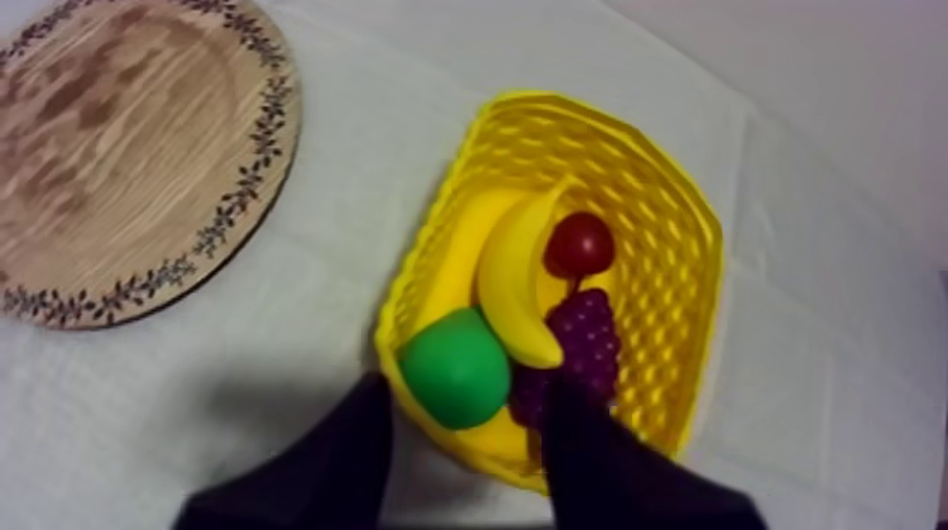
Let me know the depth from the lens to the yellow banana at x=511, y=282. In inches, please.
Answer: 13.1 inches
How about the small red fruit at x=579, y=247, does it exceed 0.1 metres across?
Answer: no
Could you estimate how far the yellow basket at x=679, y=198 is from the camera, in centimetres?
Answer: 34.1 centimetres
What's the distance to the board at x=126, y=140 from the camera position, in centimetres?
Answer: 31.8 centimetres
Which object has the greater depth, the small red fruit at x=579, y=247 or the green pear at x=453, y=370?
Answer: the small red fruit
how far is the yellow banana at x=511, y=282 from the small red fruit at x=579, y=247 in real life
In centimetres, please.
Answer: 6.0 centimetres
